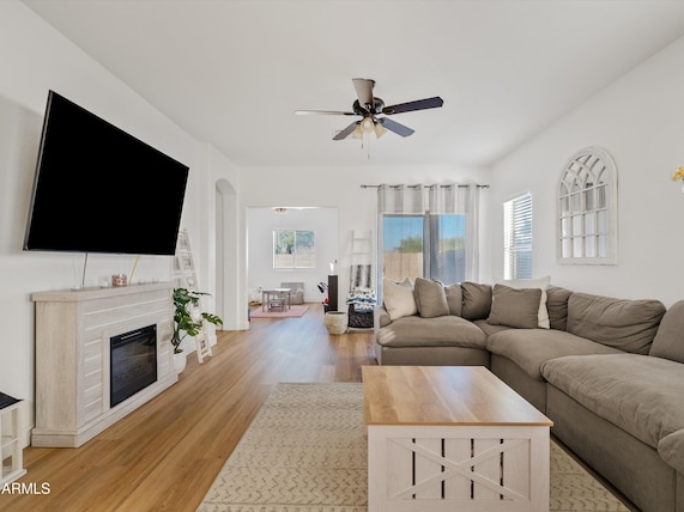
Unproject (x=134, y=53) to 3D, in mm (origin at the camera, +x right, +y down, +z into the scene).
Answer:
(-1548, -1517, 2861)

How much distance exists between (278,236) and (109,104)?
7.57m

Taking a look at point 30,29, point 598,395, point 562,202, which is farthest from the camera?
point 562,202

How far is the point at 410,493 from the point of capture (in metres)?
1.66

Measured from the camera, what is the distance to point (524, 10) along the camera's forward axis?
2.32 meters

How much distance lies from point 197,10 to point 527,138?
13.7 feet

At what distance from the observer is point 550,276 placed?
4290 millimetres

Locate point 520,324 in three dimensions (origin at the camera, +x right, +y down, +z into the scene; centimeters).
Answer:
(173, 67, 366)

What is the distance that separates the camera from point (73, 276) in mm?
2834

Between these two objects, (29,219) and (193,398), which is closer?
(29,219)

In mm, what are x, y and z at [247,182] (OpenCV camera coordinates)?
(-1596, -1244, 6438)

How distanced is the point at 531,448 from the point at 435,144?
4.26 meters

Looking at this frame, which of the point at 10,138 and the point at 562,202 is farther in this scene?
the point at 562,202

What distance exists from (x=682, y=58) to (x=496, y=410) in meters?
2.80

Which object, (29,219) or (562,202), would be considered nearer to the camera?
(29,219)

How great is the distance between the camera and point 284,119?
4.19 m

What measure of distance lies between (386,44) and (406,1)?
45 cm

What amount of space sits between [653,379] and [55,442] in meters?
3.46

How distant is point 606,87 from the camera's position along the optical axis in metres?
3.37

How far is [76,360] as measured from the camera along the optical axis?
243 cm

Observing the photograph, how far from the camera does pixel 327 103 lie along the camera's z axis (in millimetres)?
3739

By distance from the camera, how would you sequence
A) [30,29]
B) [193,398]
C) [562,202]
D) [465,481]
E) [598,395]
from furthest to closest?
[562,202]
[193,398]
[30,29]
[598,395]
[465,481]

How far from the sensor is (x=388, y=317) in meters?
4.05
